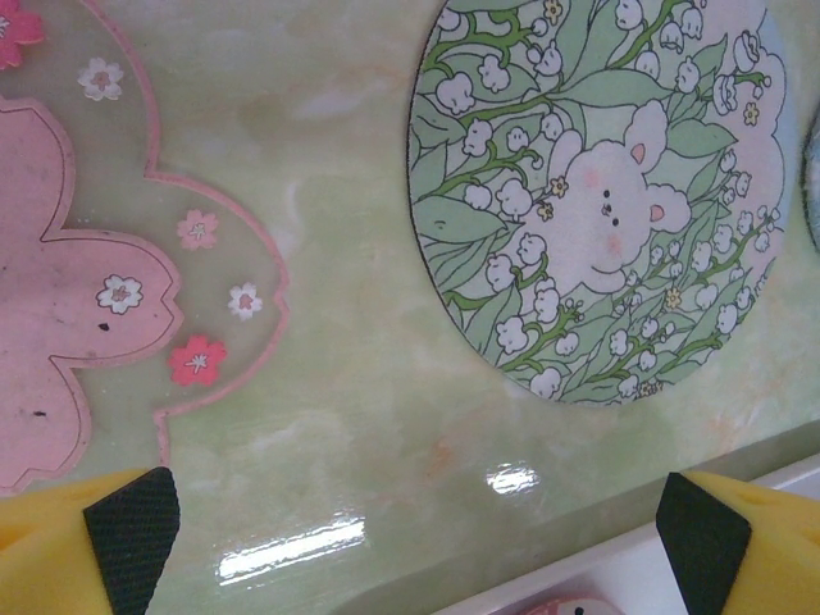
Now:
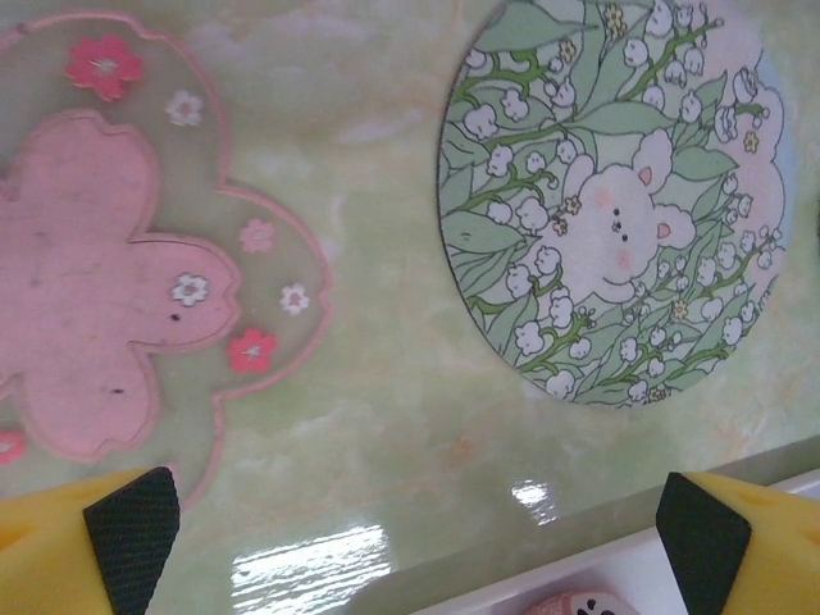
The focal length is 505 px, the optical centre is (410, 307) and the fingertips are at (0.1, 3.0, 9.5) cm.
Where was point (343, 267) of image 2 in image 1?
[301, 263]
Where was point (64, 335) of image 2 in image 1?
out of view
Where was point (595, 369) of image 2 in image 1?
[583, 365]
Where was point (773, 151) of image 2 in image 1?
[773, 124]
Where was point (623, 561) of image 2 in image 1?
[612, 565]
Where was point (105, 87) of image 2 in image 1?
[1, 54]
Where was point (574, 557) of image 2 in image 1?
[561, 563]
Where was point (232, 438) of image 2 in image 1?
[180, 458]
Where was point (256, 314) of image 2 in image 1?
[201, 320]
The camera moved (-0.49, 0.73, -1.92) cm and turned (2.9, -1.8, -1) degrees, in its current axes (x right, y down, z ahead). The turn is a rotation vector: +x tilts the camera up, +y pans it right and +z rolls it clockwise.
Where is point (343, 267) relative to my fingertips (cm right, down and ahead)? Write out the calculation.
Match in image 1: (301, 263)
Lens distortion: small
With the camera's turn undone = (301, 263) rotated by (-2.9, 1.8, 1) degrees = (318, 287)
Disparity in x = 318 - 343 = -25 px
Pixels from centre = 318 - 410 = -92 px
Depth = (focal length * move right - pixels from centre * move ahead) / disparity = (505 * (-0.49) - (-92) * (-1.92)) / (-25) = (-247.45 - 176.64) / (-25) = -424.09 / (-25) = 17.0 cm
Right of the camera = (x - centre x) * depth / focal length = (343 - 410) * 17.0 / 505 = -2.3 cm
Down from the camera = (y - centre y) * depth / focal length = (267 - 307) * 17.0 / 505 = -1.3 cm
Offset = (right, down, depth) - fingertips = (-2.3, -1.3, 17.0) - (0.1, 3.0, 9.5) = (-2.4, -4.3, 7.5) cm
Is that point where the fingertips would close? no
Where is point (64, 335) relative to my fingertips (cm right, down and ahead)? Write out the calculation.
Match in image 1: out of view, so can't triangulate
Depth by eye ~ 14.4 cm
Right of the camera = (x - centre x) * depth / focal length = (64 - 410) * 14.4 / 505 = -9.9 cm
Down from the camera = (y - centre y) * depth / focal length = (335 - 307) * 14.4 / 505 = 0.8 cm
Offset = (right, down, depth) - fingertips = (-9.9, 0.8, 14.4) - (0.1, 3.0, 9.5) = (-10.0, -2.2, 4.9) cm
Is that point where the fingertips would close? no
